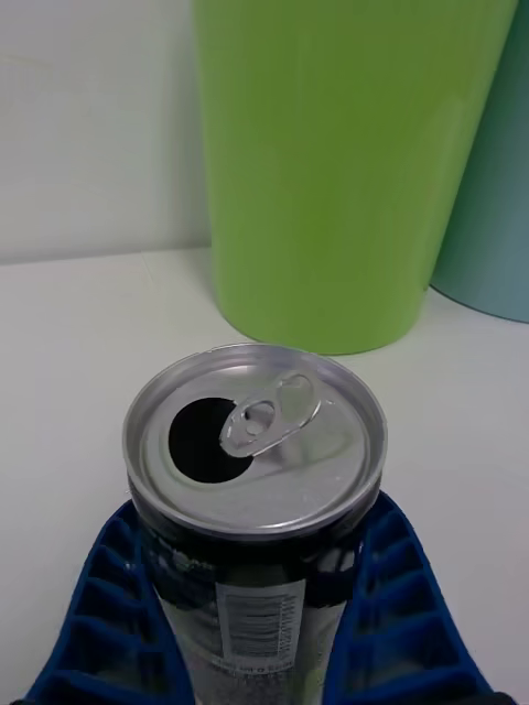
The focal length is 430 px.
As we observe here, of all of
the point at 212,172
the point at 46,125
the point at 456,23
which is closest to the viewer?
the point at 456,23

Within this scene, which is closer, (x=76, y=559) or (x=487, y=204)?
(x=76, y=559)

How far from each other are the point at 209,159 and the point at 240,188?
3.1cm

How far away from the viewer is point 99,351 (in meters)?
0.278

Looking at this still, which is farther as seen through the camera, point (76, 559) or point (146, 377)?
point (146, 377)

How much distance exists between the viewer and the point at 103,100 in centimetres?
31.0

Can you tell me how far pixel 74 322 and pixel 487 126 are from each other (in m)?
0.294

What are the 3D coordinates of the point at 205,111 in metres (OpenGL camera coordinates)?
(-0.030, 0.128, -0.226)

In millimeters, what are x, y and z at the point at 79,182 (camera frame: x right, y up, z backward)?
(-145, 137, -341)

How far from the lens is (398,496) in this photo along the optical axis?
19.5 centimetres

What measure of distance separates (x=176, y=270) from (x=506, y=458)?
0.897 ft

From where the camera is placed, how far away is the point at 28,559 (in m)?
0.171

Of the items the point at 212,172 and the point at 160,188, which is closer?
the point at 212,172

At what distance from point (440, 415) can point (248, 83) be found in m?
0.192

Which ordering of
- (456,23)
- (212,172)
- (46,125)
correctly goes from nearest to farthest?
(456,23)
(212,172)
(46,125)

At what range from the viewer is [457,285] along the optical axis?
319 mm

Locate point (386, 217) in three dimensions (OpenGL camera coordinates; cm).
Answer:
(6.3, 7.0, -21.9)

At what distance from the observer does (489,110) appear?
0.828 feet

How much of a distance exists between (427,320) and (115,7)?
29.7 centimetres

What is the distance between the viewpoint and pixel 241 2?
6.85 inches

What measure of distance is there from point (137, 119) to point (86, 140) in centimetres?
4.1

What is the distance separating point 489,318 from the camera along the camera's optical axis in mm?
313

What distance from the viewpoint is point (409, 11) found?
163 mm
